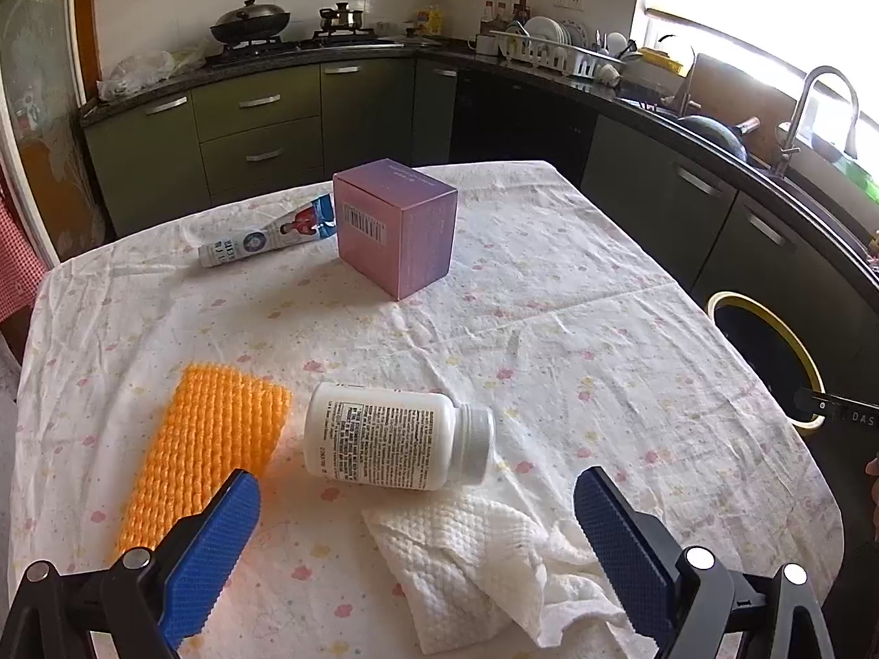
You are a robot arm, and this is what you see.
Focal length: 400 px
I'm curious, is the white supplement bottle seen at (363, 435) narrower than 29 millimeters? Yes or no?
Answer: No
would the yellow-rimmed trash bin seen at (727, 315) travel farther from the camera or closer to it on its way to the white supplement bottle seen at (363, 435)?
Answer: Closer
From the camera's view, to reach the yellow-rimmed trash bin seen at (727, 315), which way must the white supplement bottle seen at (363, 435) travel horizontally?
Answer: Right
So in this shot, is the pink box seen at (396, 215) right or left of the yellow-rimmed trash bin seen at (727, 315)?
Answer: Left
Horizontal direction for moving the white tissue seen at (471, 563) to the yellow-rimmed trash bin seen at (727, 315)? (left/right)
Answer: Right
To drag the pink box seen at (396, 215) across to the white supplement bottle seen at (363, 435), does it go up or down in the image?
Answer: Down
hey, quick one: if someone slid the pink box seen at (396, 215) over to the yellow-rimmed trash bin seen at (727, 315), would it be getting closer to the camera or farther from it?
Answer: Farther
If someone dragged the pink box seen at (396, 215) to the white tissue seen at (471, 563), would that drag bring the object closer to the camera or farther from it?
Answer: Closer
